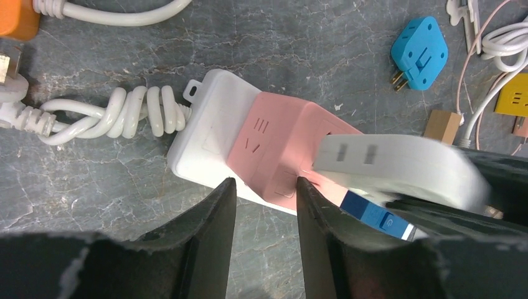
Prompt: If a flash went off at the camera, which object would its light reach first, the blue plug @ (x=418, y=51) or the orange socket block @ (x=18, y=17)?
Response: the orange socket block

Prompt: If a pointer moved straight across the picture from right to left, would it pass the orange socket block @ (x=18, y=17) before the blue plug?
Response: no

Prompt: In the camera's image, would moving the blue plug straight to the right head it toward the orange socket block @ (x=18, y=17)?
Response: no

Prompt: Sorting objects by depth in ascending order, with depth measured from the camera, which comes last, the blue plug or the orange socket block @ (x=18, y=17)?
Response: the blue plug

